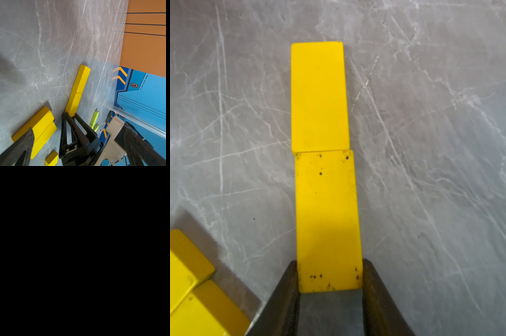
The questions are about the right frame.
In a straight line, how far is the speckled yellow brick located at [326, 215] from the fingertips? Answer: 2.8cm
